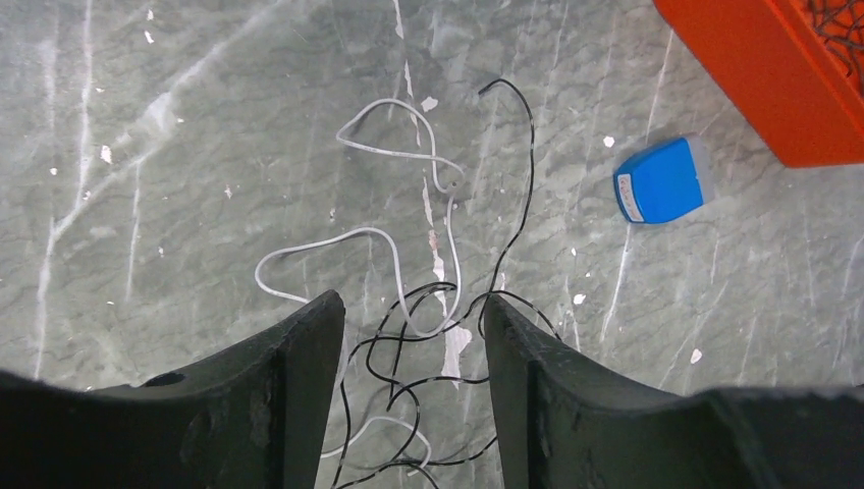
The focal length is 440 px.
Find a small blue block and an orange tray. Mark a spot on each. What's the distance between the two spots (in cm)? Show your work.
Small blue block: at (664, 185), depth ~ 24.9 cm
Orange tray: at (790, 86), depth ~ 25.1 cm
Gap in the image plane ~ 9.5 cm
Depth gap = 25.1 - 24.9 = 0.2 cm
Straight-line distance = sqrt(gap in the image plane**2 + depth gap**2) = sqrt(9.5**2 + 0.2**2) = 9.5 cm
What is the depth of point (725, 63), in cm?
26.5
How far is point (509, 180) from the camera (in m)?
0.241
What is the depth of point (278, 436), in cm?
8.6
